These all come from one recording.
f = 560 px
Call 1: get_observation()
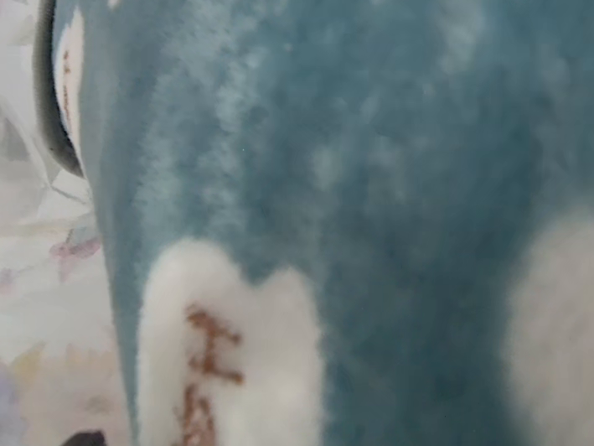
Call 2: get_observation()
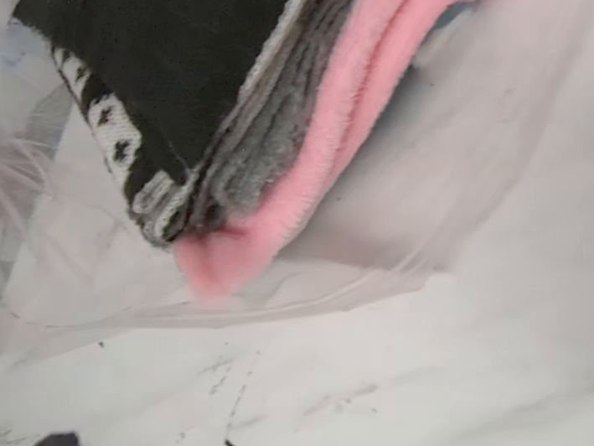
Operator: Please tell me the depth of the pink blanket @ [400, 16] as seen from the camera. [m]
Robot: 0.240 meters
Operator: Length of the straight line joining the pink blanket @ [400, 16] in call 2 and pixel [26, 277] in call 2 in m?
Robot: 0.468 meters
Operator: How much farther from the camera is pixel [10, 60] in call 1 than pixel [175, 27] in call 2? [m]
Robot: 0.205 meters
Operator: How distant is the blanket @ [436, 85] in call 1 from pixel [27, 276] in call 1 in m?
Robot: 0.514 meters
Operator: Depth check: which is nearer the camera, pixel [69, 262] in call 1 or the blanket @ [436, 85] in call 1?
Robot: the blanket @ [436, 85] in call 1
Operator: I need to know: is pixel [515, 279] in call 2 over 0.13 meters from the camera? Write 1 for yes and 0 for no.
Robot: 1
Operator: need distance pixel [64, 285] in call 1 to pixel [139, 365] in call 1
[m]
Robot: 0.452 meters
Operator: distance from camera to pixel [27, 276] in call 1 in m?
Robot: 0.512 meters
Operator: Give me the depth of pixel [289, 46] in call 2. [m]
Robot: 0.243 meters
